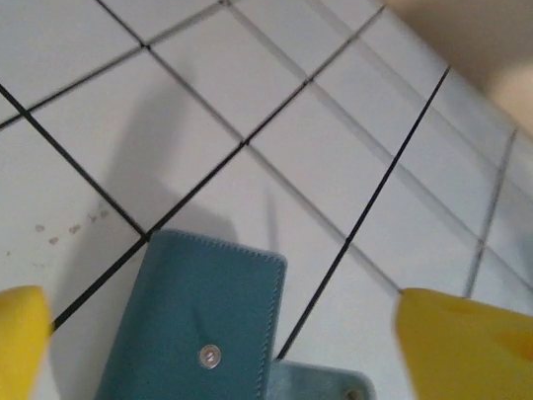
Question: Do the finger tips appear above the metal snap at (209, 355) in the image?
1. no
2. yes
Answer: 2.

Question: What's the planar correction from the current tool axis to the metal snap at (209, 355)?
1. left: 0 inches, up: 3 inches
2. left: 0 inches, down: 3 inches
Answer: 2.

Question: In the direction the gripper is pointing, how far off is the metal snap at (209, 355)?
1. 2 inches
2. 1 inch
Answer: 1.

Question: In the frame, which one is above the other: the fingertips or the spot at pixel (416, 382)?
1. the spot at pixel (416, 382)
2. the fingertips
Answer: 2.

